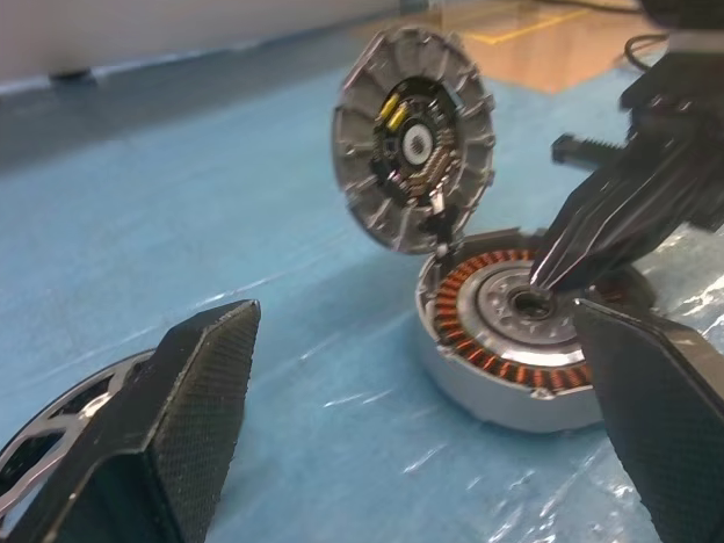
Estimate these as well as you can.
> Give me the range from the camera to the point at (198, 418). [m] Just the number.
0.07
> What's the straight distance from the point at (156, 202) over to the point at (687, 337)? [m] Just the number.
0.32
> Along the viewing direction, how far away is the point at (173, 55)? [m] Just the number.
0.60
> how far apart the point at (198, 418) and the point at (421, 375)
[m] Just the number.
0.14
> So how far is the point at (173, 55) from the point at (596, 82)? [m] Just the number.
0.52
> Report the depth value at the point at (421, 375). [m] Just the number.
0.20
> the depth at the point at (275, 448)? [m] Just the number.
0.17
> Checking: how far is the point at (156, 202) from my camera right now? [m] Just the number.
0.32
